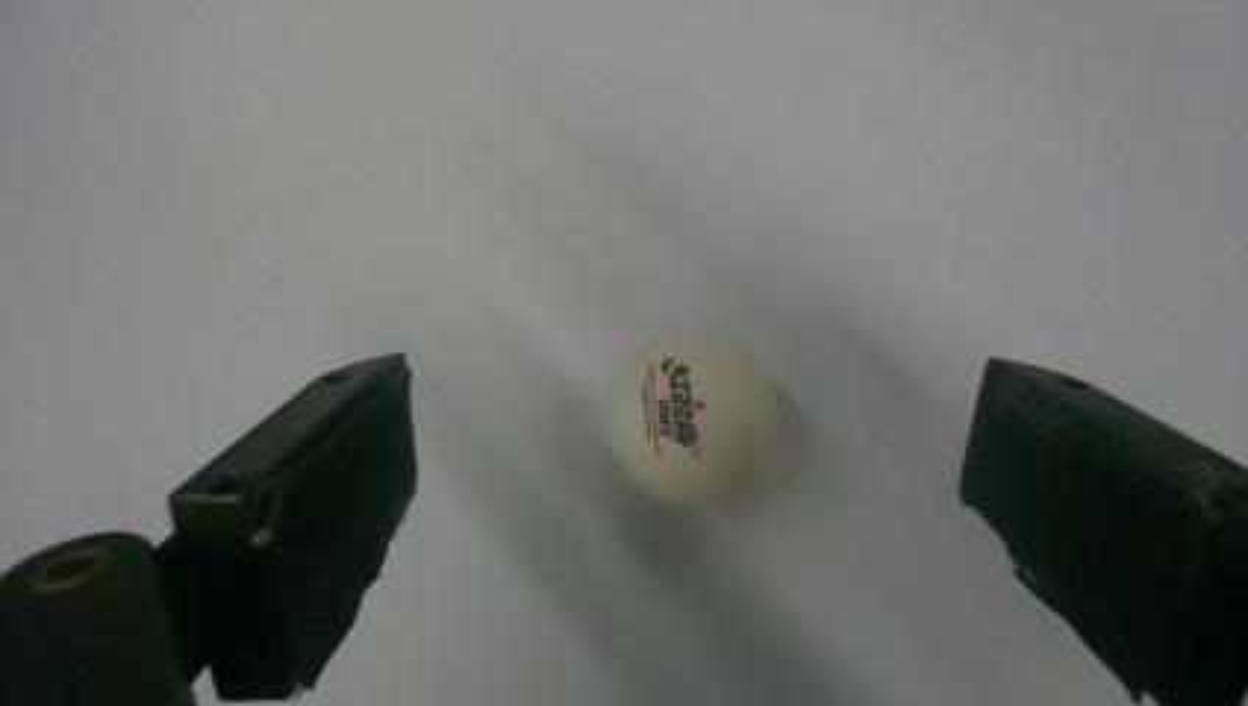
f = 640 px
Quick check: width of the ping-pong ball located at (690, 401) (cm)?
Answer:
About 3.8 centimetres.
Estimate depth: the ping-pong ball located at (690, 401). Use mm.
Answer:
About 132 millimetres.
